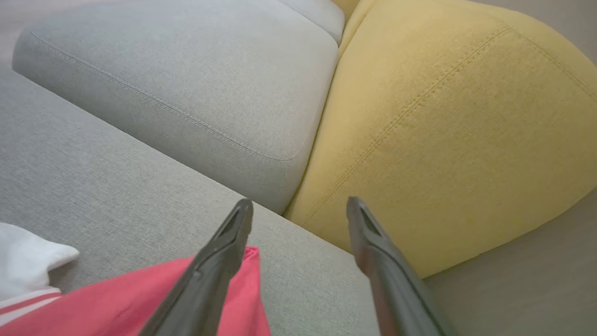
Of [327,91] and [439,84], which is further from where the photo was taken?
[327,91]

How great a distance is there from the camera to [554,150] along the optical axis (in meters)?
0.258

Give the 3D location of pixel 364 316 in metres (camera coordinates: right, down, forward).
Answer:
(0.074, 0.166, 0.249)

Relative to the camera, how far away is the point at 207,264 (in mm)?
68

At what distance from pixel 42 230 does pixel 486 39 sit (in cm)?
43.6

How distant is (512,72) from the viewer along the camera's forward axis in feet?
0.776

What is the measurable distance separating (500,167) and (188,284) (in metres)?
0.349

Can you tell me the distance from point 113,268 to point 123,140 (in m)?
0.162

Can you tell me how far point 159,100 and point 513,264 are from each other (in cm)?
62.5

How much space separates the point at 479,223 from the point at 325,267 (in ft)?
0.795

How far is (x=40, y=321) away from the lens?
11.5 centimetres

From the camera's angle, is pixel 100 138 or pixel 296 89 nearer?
pixel 100 138

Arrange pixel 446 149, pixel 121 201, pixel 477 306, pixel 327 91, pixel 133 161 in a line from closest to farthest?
pixel 121 201
pixel 133 161
pixel 446 149
pixel 477 306
pixel 327 91

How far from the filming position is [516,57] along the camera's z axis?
0.235 metres

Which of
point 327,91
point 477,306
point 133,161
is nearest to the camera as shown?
point 133,161

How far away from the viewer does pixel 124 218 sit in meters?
0.202

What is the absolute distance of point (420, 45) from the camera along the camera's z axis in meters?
0.315

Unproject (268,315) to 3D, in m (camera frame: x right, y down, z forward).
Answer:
(-0.027, 0.132, 0.200)

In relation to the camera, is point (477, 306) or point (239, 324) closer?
point (239, 324)

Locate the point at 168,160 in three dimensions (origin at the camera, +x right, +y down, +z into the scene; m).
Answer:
(-0.159, -0.009, 0.287)

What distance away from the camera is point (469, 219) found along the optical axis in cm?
33.2

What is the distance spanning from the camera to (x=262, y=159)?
0.426 metres

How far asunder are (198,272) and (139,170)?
235 mm
